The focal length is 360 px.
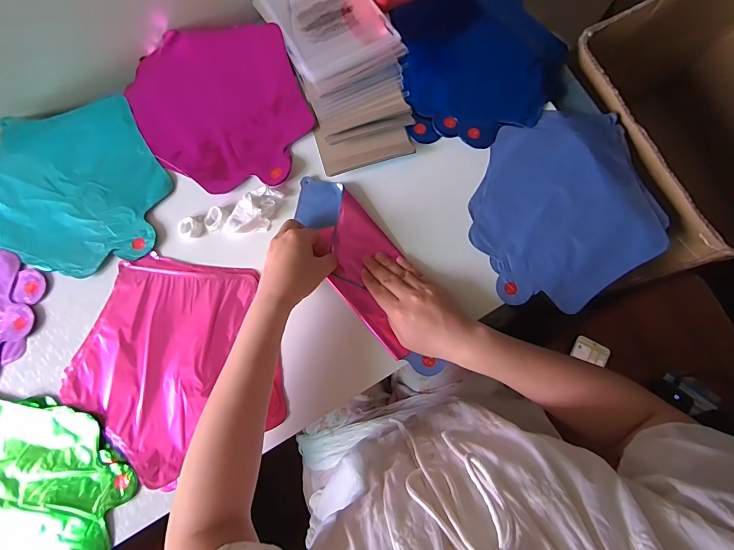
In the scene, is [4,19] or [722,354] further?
[722,354]

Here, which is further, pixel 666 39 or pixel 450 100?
pixel 666 39

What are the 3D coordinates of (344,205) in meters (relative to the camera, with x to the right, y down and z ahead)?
(-0.027, -0.085, 0.442)

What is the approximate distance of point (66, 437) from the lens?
404mm

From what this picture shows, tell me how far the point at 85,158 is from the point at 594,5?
1.440m

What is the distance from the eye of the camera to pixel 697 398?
2.524 ft

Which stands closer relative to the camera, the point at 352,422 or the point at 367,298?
the point at 367,298

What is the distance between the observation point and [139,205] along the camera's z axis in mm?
453

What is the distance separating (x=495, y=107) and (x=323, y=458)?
55.5cm

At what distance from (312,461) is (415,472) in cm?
30.7

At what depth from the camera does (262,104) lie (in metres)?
0.474

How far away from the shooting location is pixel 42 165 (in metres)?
0.472

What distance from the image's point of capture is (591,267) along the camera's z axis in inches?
17.26

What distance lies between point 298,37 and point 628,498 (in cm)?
58.2

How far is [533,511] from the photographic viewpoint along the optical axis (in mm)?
242

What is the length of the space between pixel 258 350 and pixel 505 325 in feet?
3.675

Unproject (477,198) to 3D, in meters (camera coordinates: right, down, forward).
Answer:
(0.140, -0.097, 0.456)

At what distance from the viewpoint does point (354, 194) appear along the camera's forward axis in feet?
1.479

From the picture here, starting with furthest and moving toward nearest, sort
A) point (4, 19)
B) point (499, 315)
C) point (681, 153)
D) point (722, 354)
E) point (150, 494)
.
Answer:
point (499, 315) > point (681, 153) > point (722, 354) > point (4, 19) > point (150, 494)

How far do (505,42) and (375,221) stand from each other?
1.035 feet

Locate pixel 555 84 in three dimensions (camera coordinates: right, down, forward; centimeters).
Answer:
(26.1, -26.4, 49.8)

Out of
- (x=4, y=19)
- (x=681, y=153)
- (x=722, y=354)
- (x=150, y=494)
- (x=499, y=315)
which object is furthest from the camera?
(x=499, y=315)

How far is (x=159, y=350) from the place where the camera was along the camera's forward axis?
0.425m
